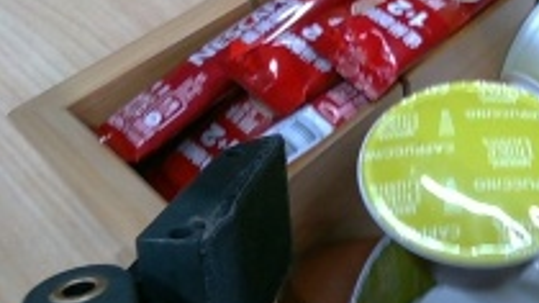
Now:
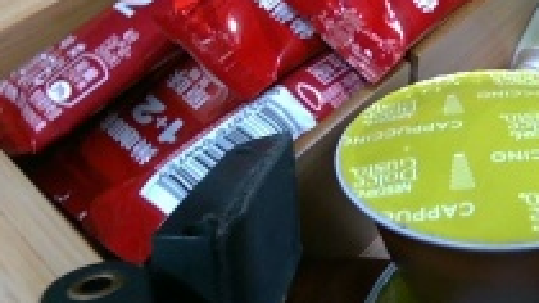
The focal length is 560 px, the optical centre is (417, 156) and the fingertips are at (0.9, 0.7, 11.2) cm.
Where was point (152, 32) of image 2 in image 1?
[216, 75]
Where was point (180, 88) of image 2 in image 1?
[235, 119]
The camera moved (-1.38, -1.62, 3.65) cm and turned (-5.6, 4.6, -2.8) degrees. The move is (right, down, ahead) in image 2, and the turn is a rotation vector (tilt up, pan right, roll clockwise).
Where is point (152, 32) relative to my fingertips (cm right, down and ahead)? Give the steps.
In image 1: (216, 75)
Lens distortion: small
With the camera's turn undone = (216, 75) rotated by (5.6, -4.6, 2.8) degrees = (165, 3)
Parallax in y = 3 - 32 = -29 px
Pixels from centre = 3 - 156 = -153 px
Depth = (focal length · move down - pixels from centre · move ahead) / parallax = (560 · (-1.62) - (-153) · 3.65) / (-29) = (-907.2 - (-558.45)) / (-29) = -348.75 / (-29) = 12.0 cm
Right of the camera = (x - centre x) · depth / focal length = (152 - 417) · 12.0 / 560 = -5.7 cm
Down from the camera = (y - centre y) · depth / focal length = (32 - 156) · 12.0 / 560 = -2.7 cm
Offset = (right, down, depth) - fingertips = (-5.7, -2.7, 12.0) - (0.9, 0.7, 11.2) = (-6.6, -3.4, 0.8) cm
Would the fingertips close on that exact spot? no
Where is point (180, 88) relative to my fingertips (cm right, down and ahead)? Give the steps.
In image 1: (235, 119)
Lens distortion: small
With the camera's turn undone = (235, 119) rotated by (5.6, -4.6, 2.8) degrees = (185, 51)
Parallax in y = 51 - 88 = -37 px
Pixels from centre = 51 - 156 = -105 px
Depth = (focal length · move down - pixels from centre · move ahead) / parallax = (560 · (-1.62) - (-105) · 3.65) / (-37) = (-907.2 - (-383.25)) / (-37) = -523.95 / (-37) = 14.2 cm
Right of the camera = (x - centre x) · depth / focal length = (180 - 417) · 14.2 / 560 = -6.0 cm
Down from the camera = (y - centre y) · depth / focal length = (88 - 156) · 14.2 / 560 = -1.7 cm
Offset = (right, down, depth) - fingertips = (-6.0, -1.7, 14.2) - (0.9, 0.7, 11.2) = (-6.9, -2.4, 3.0) cm
Would the fingertips close on that exact spot? no
